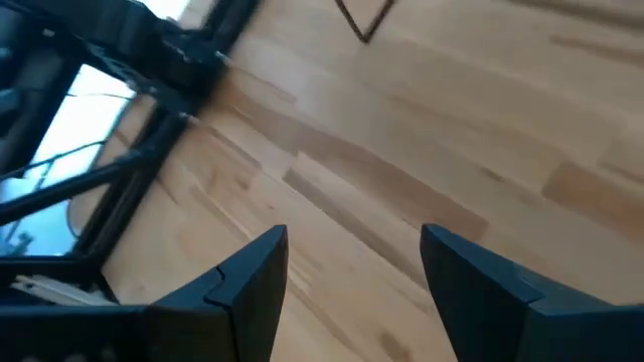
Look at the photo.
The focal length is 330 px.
Taking depth into account, what's the distance between the surface at (227, 345) and the surface at (74, 262)? No need to be exact.
=> About 60 cm, straight-line.
Taking depth into account, what's the distance between the surface at (364, 279) and the surface at (150, 299)? No need to be exact.
=> About 34 cm, straight-line.
Taking depth into account, what's the distance between the surface at (186, 135) and the surface at (406, 23)? No need to be exact.
=> About 37 cm, straight-line.
Which one is deeper in the image, the surface at (227, 345) or the surface at (186, 135)?
=> Farther: the surface at (186, 135)
Which one's nearer, the surface at (74, 262) or the surface at (364, 279)?
=> The nearer one is the surface at (364, 279).
